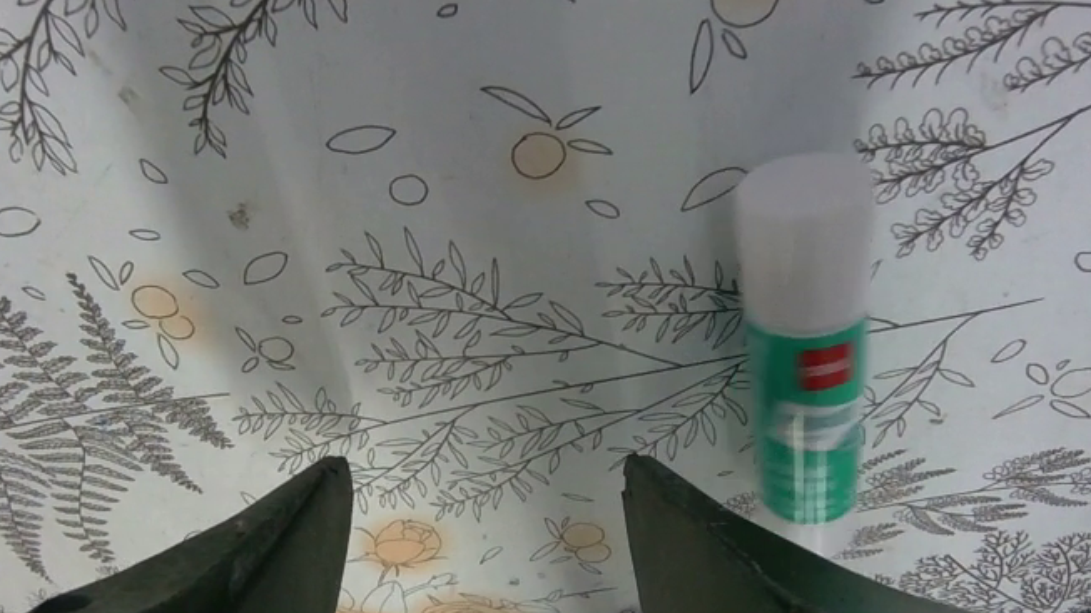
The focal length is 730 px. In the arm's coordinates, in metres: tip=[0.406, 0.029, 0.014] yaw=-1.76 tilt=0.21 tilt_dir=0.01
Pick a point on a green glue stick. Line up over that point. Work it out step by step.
Green glue stick: at (804, 196)
Spot straight below the gripper: (488, 434)
Offset right in the image ≈ 0.052 m
Offset up in the image ≈ 0.057 m
Image right, in the arm's axes = (cos(yaw), sin(yaw)) = (cos(-1.76), sin(-1.76)) = (-0.188, -0.982)
Image up, in the arm's axes = (-sin(yaw), cos(yaw)) = (0.982, -0.188)
Move = offset right × image right + offset up × image up = 0.052 × (-0.188, -0.982) + 0.057 × (0.982, -0.188) = (0.046, -0.062) m
New position = tip + move = (0.406, 0.029) + (0.046, -0.062) = (0.452, -0.033) m
Length of the move = √(0.046² + (-0.062)²) = 0.077 m
Already lined up (within 0.02 m)? 0.077 ≥ 0.02, so no
